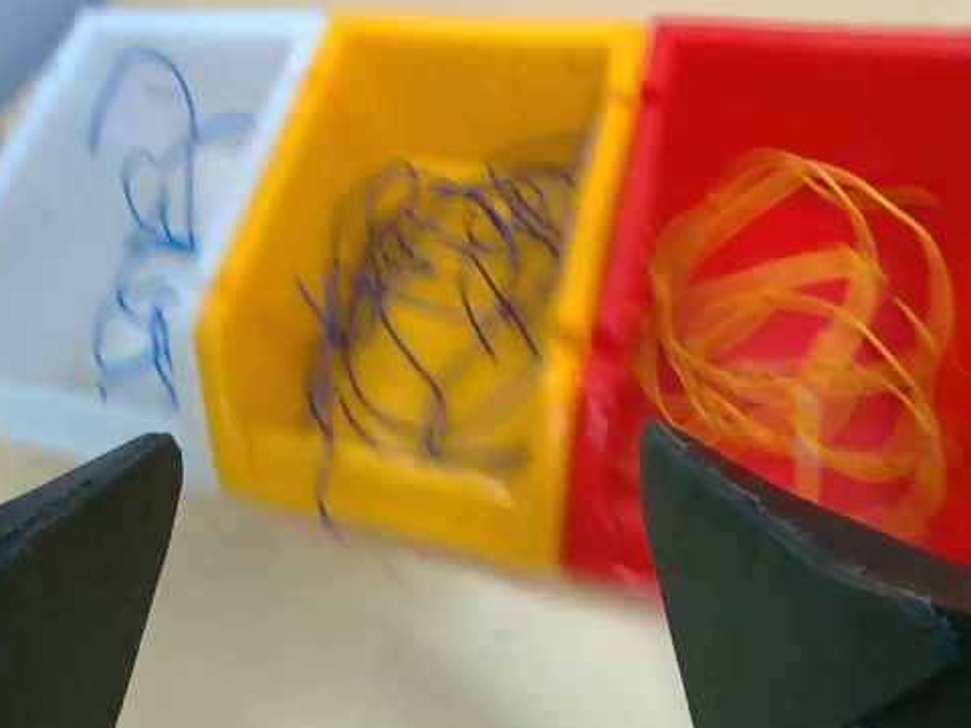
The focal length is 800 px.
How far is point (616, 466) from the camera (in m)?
0.237
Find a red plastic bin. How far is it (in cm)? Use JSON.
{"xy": [951, 115], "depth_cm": 25.3}
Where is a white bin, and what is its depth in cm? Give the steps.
Location: (69, 277)
Endpoints: (54, 449), (159, 11)
Span in the image = √((159 − 54)² + (449 − 11)²) = 450 px
Actual span ≈ 18.5 cm
Depth = focal length × actual span / span in the image = 800 × 18.5 / 450 = 32.9 cm
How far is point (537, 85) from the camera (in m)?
0.304
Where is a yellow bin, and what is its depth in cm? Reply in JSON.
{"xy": [437, 91], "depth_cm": 32.3}
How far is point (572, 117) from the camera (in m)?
0.311
